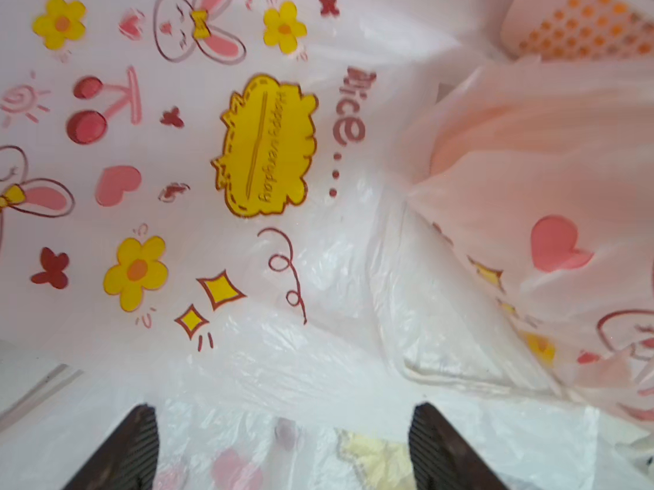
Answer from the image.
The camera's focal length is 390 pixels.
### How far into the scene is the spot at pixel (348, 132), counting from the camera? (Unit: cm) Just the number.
28.7

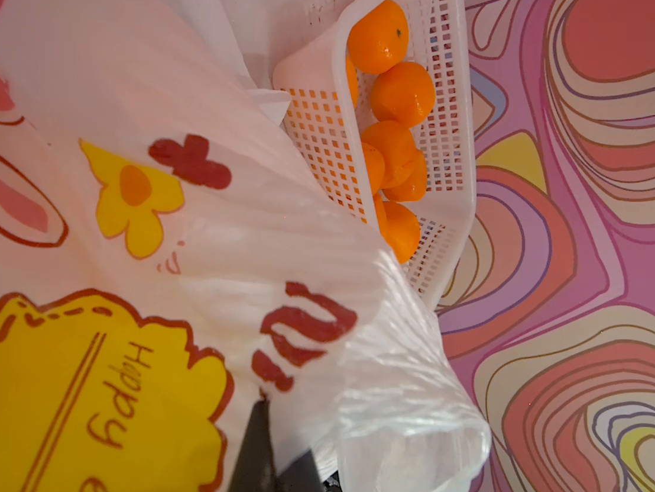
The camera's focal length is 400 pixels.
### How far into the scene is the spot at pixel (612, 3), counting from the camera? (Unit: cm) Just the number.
58.4

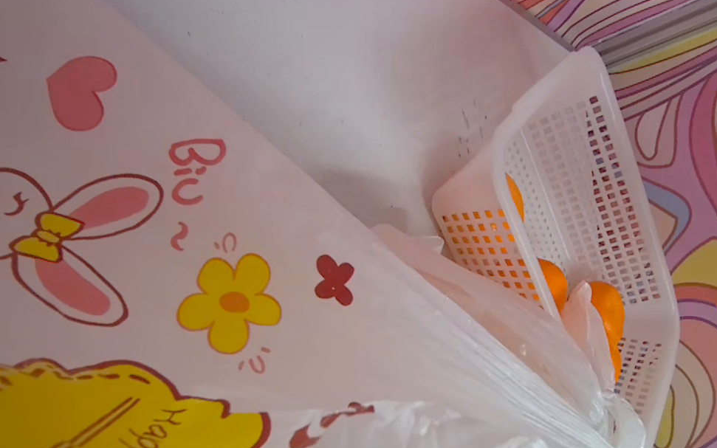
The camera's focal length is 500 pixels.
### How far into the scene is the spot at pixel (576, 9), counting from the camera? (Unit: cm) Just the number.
67.8

